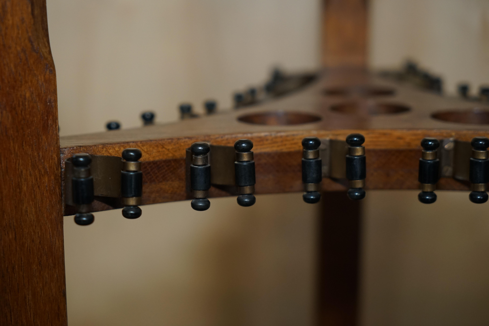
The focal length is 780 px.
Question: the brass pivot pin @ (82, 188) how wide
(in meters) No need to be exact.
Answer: about 0.01 m

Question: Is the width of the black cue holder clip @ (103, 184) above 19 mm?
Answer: yes

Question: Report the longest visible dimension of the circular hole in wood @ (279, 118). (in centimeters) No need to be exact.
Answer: about 6 cm

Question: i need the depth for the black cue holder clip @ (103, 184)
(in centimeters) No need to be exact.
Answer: about 41 cm

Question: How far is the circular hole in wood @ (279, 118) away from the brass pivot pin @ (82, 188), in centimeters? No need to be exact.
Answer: about 18 cm

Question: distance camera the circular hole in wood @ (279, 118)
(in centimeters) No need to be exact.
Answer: about 54 cm

